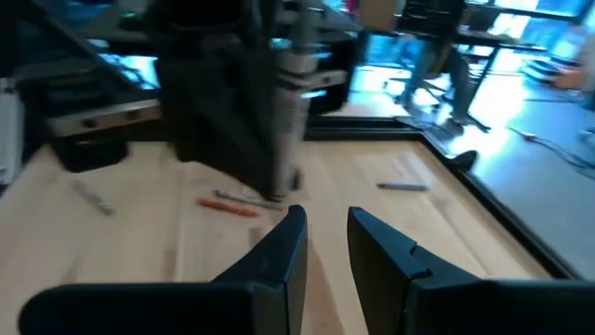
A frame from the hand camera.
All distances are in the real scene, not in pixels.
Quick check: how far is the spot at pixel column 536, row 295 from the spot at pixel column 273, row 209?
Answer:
42.2 centimeters
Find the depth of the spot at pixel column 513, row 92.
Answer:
383.2 centimeters
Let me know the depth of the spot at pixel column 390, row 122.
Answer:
70.4 centimeters
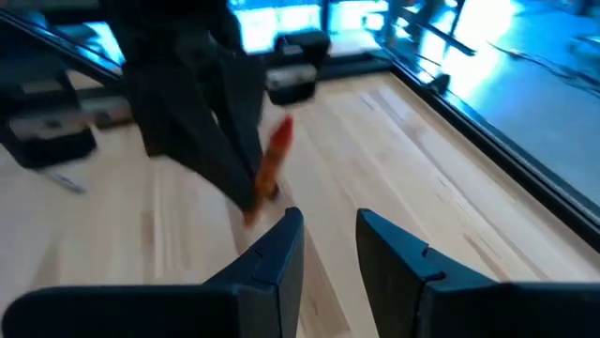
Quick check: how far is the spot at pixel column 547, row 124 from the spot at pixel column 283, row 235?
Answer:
260.1 centimeters
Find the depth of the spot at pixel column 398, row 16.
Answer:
273.6 centimeters
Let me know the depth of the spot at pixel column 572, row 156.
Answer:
182.8 centimeters
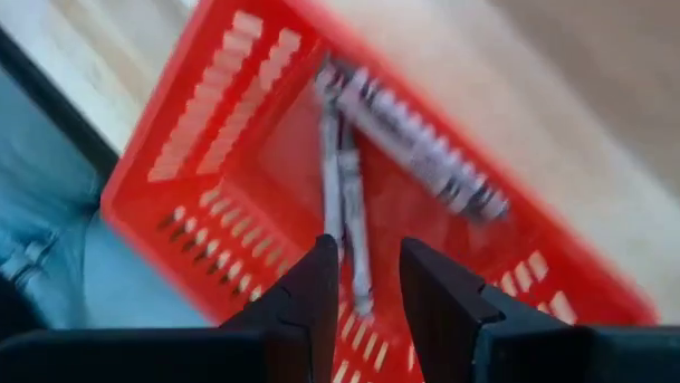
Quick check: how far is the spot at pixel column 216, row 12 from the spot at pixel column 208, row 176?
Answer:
8.6 centimeters
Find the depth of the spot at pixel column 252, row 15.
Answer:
11.4 centimeters
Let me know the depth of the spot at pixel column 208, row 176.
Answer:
17.3 centimeters
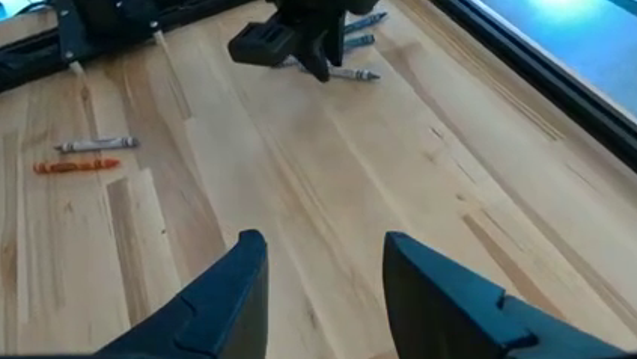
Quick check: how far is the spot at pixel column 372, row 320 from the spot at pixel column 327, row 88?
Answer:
25.0 centimeters
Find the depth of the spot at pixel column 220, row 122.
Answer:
49.1 centimeters
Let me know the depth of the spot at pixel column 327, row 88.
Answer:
50.5 centimeters
